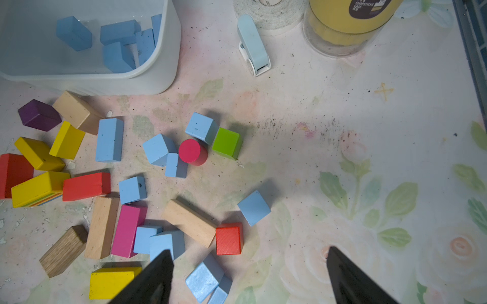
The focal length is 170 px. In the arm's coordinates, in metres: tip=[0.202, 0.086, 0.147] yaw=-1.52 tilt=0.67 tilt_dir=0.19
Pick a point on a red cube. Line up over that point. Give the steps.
Red cube: at (229, 231)
Spot straight below the gripper: (257, 223)
Error right in the picture ≈ -0.034 m
Error up in the picture ≈ -0.009 m
Picture right, in the arm's axes = (cos(yaw), sin(yaw)) = (cos(-1.52), sin(-1.52)) = (0.051, -0.999)
Picture up, in the arm's axes = (-sin(yaw), cos(yaw)) = (0.999, 0.051)
Move = error right × picture right + error up × picture up = -0.034 × (0.051, -0.999) + (-0.009) × (0.999, 0.051) = (-0.011, 0.034) m
Goal = tip + move = (0.202, 0.086) + (-0.011, 0.034) = (0.191, 0.120) m
Length of the move = √((-0.011)² + 0.034²) = 0.036 m
Already lined up (within 0.02 m)? 0.036 ≥ 0.02, so no
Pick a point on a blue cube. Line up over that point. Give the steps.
Blue cube: at (71, 32)
Spot straight below the gripper: (257, 223)
Error right in the picture ≈ -0.295 m
Error up in the picture ≈ 0.268 m
Picture right, in the arm's axes = (cos(yaw), sin(yaw)) = (cos(-1.52), sin(-1.52)) = (0.051, -0.999)
Picture up, in the arm's axes = (-sin(yaw), cos(yaw)) = (0.999, 0.051)
Move = error right × picture right + error up × picture up = -0.295 × (0.051, -0.999) + 0.268 × (0.999, 0.051) = (0.253, 0.308) m
Goal = tip + move = (0.202, 0.086) + (0.253, 0.308) = (0.455, 0.394) m
Length of the move = √(0.253² + 0.308²) = 0.399 m
Already lined up (within 0.02 m)? 0.399 ≥ 0.02, so no
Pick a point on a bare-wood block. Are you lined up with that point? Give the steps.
Bare-wood block: at (70, 245)
Spot straight below the gripper: (257, 223)
Error right in the picture ≈ -0.258 m
Error up in the picture ≈ -0.034 m
Picture right, in the arm's axes = (cos(yaw), sin(yaw)) = (cos(-1.52), sin(-1.52)) = (0.051, -0.999)
Picture up, in the arm's axes = (-sin(yaw), cos(yaw)) = (0.999, 0.051)
Move = error right × picture right + error up × picture up = -0.258 × (0.051, -0.999) + (-0.034) × (0.999, 0.051) = (-0.047, 0.256) m
Goal = tip + move = (0.202, 0.086) + (-0.047, 0.256) = (0.155, 0.342) m
Length of the move = √((-0.047)² + 0.256²) = 0.260 m
Lined up (within 0.02 m)? 0.260 ≥ 0.02, so no
